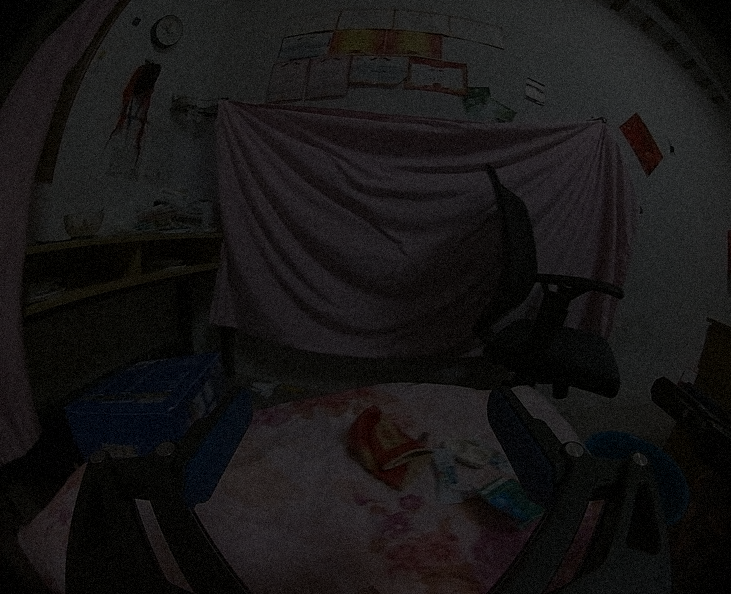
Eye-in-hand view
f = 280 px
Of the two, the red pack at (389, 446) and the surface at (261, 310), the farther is the surface at (261, 310).
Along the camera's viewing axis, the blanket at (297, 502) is nineteen centimetres out.
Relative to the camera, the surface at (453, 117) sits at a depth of ninety-five centimetres.
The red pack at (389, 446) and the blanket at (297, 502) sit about eleven centimetres from each other.
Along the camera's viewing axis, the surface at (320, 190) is one hundred three centimetres out.
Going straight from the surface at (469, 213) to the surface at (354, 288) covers fifty-four centimetres.
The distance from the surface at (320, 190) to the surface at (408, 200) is thirty-four centimetres.
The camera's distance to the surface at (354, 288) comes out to one hundred nine centimetres.
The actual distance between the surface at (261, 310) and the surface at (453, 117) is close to one hundred sixteen centimetres.
